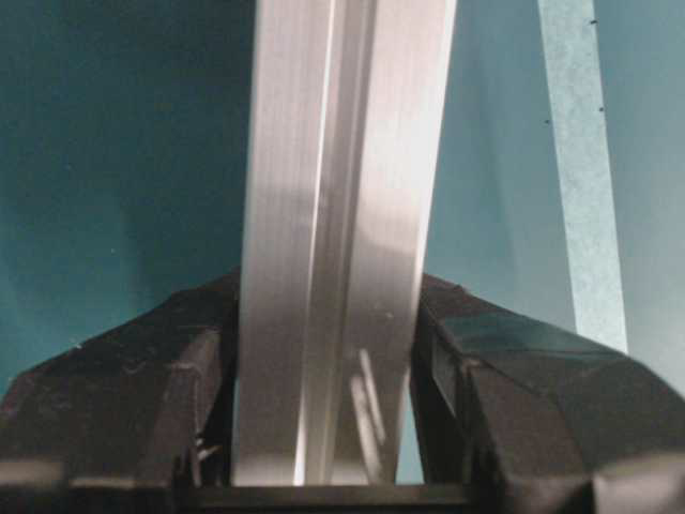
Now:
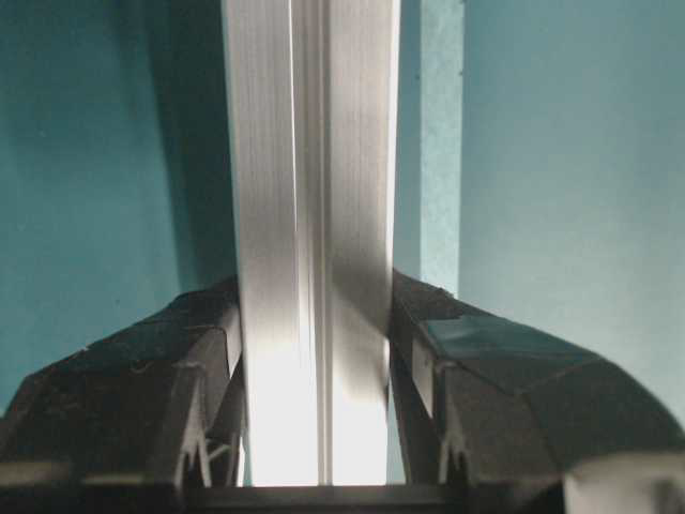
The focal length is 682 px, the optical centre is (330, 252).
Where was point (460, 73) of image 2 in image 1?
[604, 109]
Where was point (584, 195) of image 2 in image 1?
out of view
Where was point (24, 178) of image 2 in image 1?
[97, 295]
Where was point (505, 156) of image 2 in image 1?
[674, 204]
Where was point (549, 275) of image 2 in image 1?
out of view
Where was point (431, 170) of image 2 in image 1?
[580, 232]
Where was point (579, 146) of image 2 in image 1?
out of view
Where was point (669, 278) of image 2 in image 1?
out of view
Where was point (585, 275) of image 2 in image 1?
out of view
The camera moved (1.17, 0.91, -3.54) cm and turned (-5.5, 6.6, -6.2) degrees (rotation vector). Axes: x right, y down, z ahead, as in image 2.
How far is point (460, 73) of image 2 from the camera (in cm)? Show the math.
Same point in image 1: (604, 109)
Lens distortion: small
With the camera's turn undone = (604, 109) rotated by (5.5, -6.6, 6.2) degrees = (538, 72)
Parallax in x = 538 - 460 = 78 px
Pixels from centre = 538 - 330 = 208 px
Depth = (focal length · move right - pixels from centre · move ahead) / parallax = (682 · 1.17 - 208 · (-3.54)) / 78 = (797.94 - (-736.32)) / 78 = 1534.26 / 78 = 19.7 cm
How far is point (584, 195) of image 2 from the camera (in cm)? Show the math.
Same point in image 1: out of view, so can't triangulate
Depth ≈ 20.2 cm
